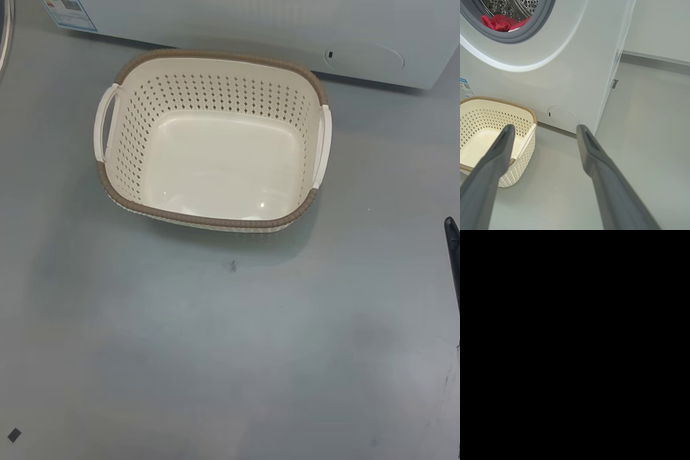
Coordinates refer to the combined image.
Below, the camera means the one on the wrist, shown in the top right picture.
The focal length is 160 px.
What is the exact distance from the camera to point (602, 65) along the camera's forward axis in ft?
1.207

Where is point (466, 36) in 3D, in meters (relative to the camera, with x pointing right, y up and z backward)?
(-0.323, 0.239, -0.425)

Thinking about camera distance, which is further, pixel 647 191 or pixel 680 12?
pixel 680 12

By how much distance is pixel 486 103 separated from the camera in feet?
1.526

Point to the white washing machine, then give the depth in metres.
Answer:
(533,79), 0.438 metres

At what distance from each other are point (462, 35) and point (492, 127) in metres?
0.304

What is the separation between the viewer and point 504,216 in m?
0.323

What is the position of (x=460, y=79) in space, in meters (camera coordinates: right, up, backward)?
(-0.445, 0.143, -0.541)

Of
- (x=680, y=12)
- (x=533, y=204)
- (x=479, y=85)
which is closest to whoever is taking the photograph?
(x=533, y=204)

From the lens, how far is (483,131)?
51.2cm

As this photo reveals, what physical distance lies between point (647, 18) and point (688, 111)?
1.524 feet

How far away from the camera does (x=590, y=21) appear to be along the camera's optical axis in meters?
0.320

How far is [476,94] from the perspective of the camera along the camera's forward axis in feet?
1.838

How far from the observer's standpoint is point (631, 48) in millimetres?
919

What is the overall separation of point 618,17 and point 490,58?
1.184ft

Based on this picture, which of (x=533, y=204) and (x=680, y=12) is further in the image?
(x=680, y=12)

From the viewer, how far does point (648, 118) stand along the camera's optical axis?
0.645 m

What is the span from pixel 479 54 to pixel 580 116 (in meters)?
0.364
